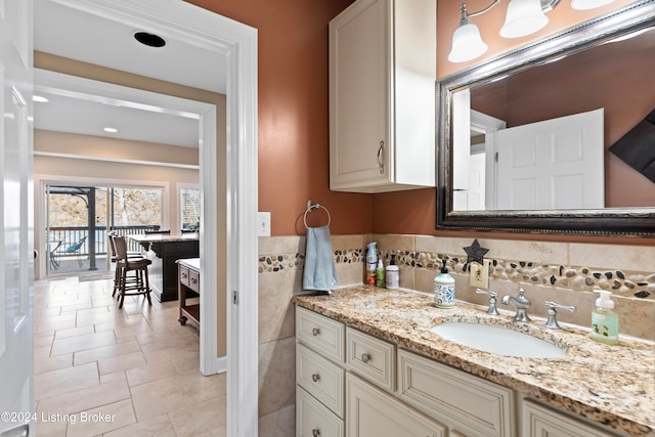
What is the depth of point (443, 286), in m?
1.411
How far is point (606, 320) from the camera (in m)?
1.005
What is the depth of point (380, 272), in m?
1.853
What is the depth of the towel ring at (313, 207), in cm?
175.5
